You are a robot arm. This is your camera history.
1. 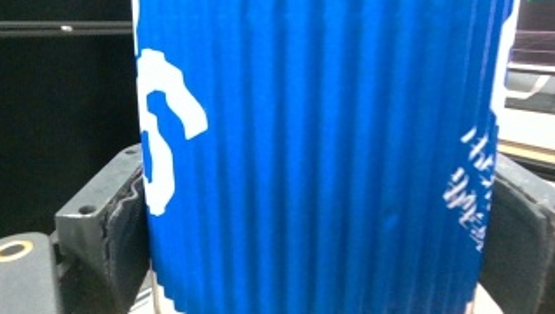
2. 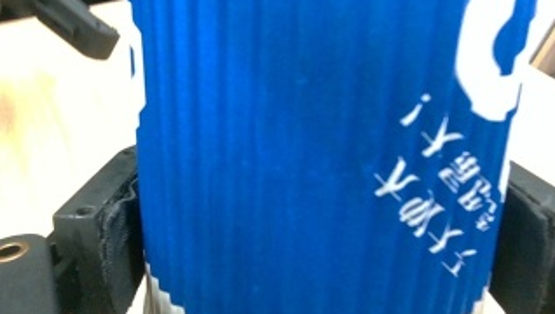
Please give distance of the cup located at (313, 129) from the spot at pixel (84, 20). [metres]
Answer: About 0.187 m.
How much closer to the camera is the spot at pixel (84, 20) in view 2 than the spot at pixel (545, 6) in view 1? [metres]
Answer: 1.270 m.
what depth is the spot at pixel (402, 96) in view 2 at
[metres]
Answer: About 0.045 m.
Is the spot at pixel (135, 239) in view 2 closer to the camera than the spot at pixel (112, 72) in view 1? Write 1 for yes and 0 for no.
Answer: 1
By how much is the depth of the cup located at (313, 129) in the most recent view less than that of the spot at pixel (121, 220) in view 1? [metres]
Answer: 0.022 m.
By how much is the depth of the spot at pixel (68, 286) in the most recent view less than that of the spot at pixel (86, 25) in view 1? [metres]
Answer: 1.030 m.
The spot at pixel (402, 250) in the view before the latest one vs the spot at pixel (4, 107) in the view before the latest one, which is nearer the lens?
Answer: The spot at pixel (402, 250) in the view before the latest one.
